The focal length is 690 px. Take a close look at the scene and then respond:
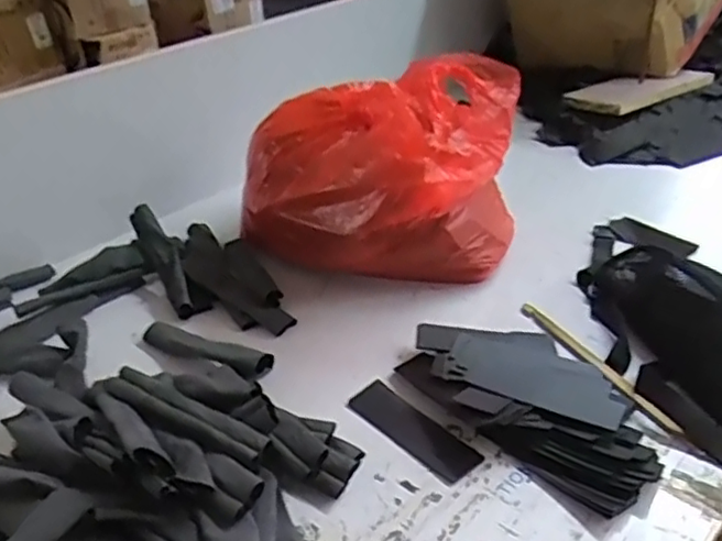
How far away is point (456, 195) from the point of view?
840mm

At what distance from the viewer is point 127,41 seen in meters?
2.225

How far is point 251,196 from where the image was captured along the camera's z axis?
2.948 ft

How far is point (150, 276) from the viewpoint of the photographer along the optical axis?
94.6 centimetres

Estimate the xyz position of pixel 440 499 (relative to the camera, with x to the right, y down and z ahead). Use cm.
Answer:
(7.2, 20.8, 62.5)

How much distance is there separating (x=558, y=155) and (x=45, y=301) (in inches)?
36.20

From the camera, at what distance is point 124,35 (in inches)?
86.96

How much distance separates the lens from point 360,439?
0.693 meters

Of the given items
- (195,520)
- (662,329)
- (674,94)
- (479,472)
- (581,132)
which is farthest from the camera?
(674,94)

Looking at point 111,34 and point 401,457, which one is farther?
point 111,34

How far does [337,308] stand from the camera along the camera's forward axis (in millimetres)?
874

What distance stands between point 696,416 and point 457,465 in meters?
0.241

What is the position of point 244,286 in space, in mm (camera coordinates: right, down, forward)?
(-149, 21, 888)

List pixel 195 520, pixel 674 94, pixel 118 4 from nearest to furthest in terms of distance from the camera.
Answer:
pixel 195 520, pixel 674 94, pixel 118 4

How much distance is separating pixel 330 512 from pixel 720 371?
1.346ft

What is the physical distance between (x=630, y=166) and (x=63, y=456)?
3.382 feet

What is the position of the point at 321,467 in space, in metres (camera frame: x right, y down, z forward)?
(-0.035, 0.179, 0.626)

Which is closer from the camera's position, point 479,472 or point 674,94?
point 479,472

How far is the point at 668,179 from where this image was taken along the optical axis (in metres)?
1.221

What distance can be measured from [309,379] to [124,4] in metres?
1.834

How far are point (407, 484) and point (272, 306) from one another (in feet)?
0.972

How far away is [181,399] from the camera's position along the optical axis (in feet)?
2.139

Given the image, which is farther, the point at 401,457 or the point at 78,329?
the point at 78,329
